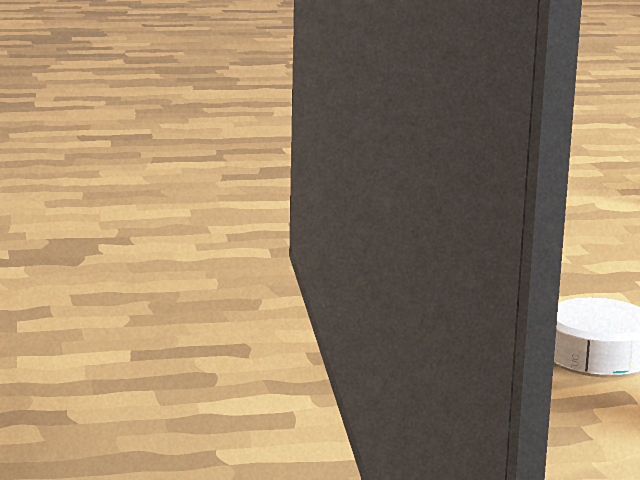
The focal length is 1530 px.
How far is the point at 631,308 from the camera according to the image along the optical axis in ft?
3.882

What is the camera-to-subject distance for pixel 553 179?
38.5cm

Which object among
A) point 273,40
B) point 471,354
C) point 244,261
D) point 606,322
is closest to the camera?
point 471,354

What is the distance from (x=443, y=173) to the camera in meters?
0.495

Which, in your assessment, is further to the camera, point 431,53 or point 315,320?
point 315,320

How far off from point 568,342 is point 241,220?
1.462 feet

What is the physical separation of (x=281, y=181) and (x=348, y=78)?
923 millimetres

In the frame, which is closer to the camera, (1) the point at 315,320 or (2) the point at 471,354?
(2) the point at 471,354

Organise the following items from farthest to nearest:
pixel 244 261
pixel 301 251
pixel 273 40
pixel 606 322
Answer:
pixel 273 40
pixel 244 261
pixel 606 322
pixel 301 251

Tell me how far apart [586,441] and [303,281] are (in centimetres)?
26.3

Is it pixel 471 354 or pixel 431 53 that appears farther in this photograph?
pixel 431 53

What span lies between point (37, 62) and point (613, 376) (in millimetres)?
1254

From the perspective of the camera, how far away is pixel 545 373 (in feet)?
1.317

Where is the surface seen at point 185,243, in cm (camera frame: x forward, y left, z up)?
(141.8, 12.5, -0.3)

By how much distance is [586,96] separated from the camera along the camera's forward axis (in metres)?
2.047

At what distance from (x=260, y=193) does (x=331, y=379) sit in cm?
80.9

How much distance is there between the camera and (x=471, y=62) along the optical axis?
17.81 inches

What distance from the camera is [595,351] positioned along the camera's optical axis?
1133mm

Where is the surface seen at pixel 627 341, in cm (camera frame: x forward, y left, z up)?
(113.1, -22.8, -7.5)

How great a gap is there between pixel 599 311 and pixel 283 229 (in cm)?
38.8

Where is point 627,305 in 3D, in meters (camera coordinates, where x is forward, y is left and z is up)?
(1.189, -0.240, -0.051)

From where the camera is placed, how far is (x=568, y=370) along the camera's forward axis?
115.2cm

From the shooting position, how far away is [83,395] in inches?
42.85
